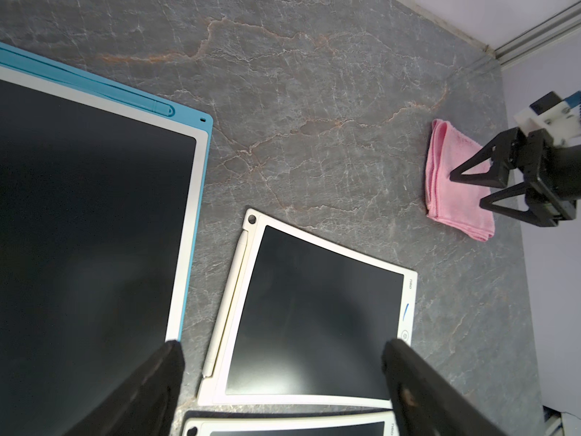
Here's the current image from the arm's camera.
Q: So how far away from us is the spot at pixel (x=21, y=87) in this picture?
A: about 156 millimeters
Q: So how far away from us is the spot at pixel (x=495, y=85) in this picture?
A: about 528 millimeters
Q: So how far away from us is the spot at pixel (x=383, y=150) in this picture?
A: about 337 millimeters
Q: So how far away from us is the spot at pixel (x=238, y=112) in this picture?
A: about 237 millimeters
